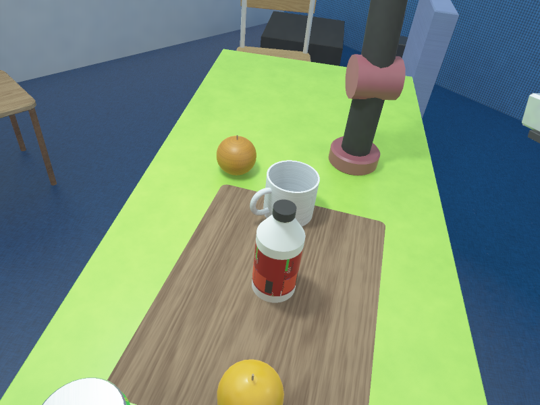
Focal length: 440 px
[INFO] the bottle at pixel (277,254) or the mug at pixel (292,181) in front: bottle
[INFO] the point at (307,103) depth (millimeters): 1103
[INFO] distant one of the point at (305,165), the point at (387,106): point at (387,106)
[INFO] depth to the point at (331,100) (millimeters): 1129
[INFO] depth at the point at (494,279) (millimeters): 1986
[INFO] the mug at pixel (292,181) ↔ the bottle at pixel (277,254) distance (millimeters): 255
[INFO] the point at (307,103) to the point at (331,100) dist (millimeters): 72
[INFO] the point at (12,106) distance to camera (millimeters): 1877
